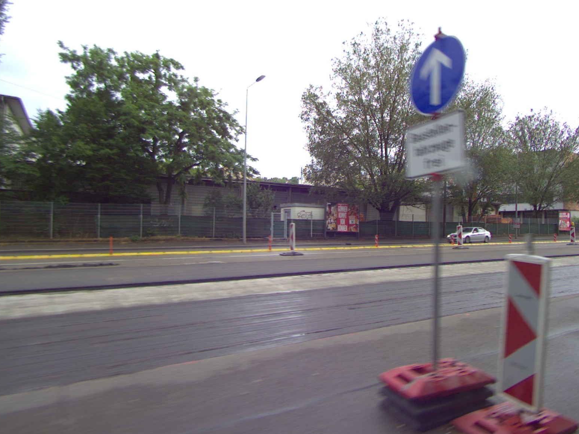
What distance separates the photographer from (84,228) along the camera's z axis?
25644 millimetres

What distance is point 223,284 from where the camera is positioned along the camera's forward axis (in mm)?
8105

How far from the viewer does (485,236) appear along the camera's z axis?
109 feet

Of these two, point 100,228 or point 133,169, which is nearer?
point 100,228

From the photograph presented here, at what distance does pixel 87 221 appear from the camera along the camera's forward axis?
25.9 meters

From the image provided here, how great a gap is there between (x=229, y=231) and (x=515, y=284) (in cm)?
2574

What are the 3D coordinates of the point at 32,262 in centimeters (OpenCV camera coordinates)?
(-715, 123, 1025)

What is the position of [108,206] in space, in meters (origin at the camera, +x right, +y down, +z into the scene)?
(-13.29, -0.70, 26.98)

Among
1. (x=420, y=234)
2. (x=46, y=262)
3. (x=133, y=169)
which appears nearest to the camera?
(x=46, y=262)

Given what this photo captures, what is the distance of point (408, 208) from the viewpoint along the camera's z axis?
176 ft

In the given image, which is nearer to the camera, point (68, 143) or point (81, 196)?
point (68, 143)

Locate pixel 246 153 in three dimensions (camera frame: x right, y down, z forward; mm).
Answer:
(-3208, -4491, 27373)

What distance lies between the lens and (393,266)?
37.6 feet

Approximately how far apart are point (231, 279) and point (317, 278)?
2.13m

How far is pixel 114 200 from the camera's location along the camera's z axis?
1063 inches

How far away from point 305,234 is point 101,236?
51.1 ft

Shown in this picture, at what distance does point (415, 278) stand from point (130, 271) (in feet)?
23.3

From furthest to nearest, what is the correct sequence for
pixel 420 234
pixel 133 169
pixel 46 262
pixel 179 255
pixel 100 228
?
pixel 420 234 > pixel 133 169 > pixel 100 228 > pixel 179 255 > pixel 46 262

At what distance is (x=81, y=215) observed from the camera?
25.5 metres

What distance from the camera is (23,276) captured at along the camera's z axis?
7.78m

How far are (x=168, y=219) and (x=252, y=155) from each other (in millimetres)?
7715

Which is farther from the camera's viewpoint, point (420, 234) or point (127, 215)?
point (420, 234)

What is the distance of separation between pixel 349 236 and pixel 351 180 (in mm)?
4816
